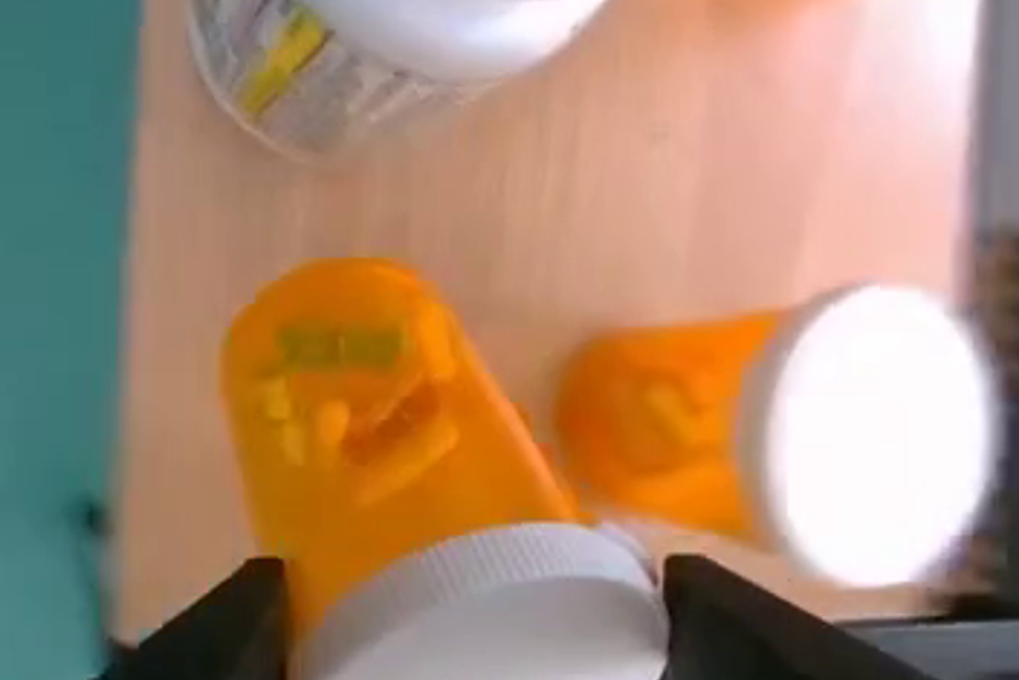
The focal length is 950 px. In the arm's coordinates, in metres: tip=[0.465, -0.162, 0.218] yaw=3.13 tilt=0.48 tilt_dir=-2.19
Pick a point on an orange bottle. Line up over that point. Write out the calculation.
Orange bottle: pixel (479, 658)
Where the gripper would land: (503, 614)
Error right in the image ≈ -0.008 m
Error up in the image ≈ -0.003 m
Image right, in the arm's axes = (cos(yaw), sin(yaw)) = (cos(3.13), sin(3.13)) = (-1.000, 0.012)
Image up, in the arm's axes = (-sin(yaw), cos(yaw)) = (-0.012, -1.000)
Move = error right * image right + error up * image up = -0.008 * (-1.000, 0.012) + (-0.003) * (-0.012, -1.000) = (0.008, 0.003) m
Target = tip + move = (0.465, -0.162) + (0.008, 0.003) = (0.473, -0.159) m
Length of the move = sqrt(0.008^2 + 0.003^2) = 0.009 m
Lined up before the move (within 0.02 m)? 0.009 < 0.02, so yes
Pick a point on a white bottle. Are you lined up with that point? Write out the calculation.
White bottle: pixel (354, 24)
Where the gripper would land: (503, 614)
Error right in the image ≈ -0.017 m
Error up in the image ≈ 0.069 m
Image right, in the arm's axes = (cos(yaw), sin(yaw)) = (cos(3.13), sin(3.13)) = (-1.000, 0.012)
Image up, in the arm's axes = (-sin(yaw), cos(yaw)) = (-0.012, -1.000)
Move = error right * image right + error up * image up = -0.017 * (-1.000, 0.012) + 0.069 * (-0.012, -1.000) = (0.016, -0.069) m
Target = tip + move = (0.465, -0.162) + (0.016, -0.069) = (0.481, -0.231) m
Length of the move = sqrt(0.016^2 + (-0.069)^2) = 0.071 m
Lined up (within 0.02 m)? 0.071 >= 0.02, so no
